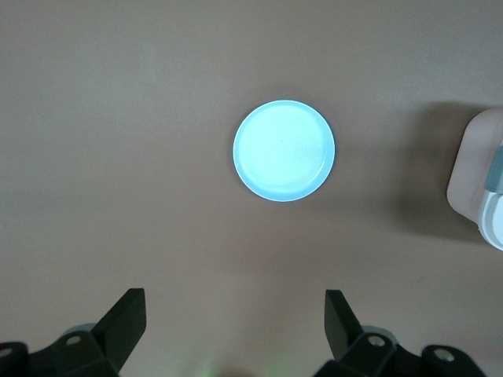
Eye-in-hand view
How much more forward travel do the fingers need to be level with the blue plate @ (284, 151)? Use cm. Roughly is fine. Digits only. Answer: 42
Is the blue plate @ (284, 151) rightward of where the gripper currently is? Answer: Yes.
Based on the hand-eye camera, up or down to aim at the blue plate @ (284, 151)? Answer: up
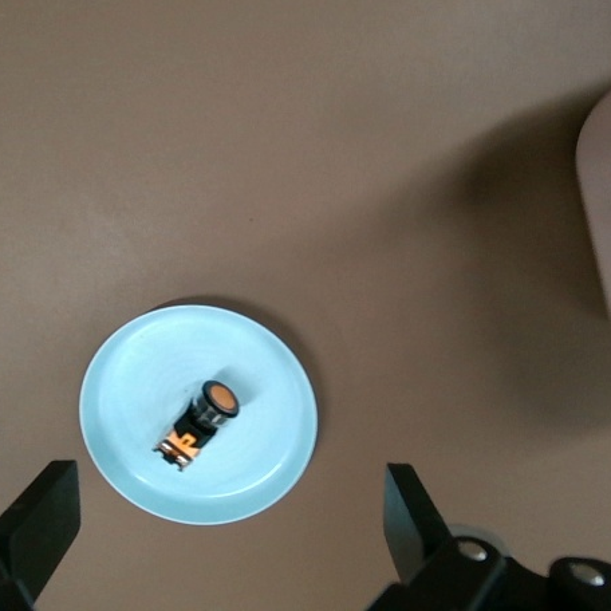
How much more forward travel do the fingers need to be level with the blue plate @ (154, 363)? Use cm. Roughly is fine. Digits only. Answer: 24
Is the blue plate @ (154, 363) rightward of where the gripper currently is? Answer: No.
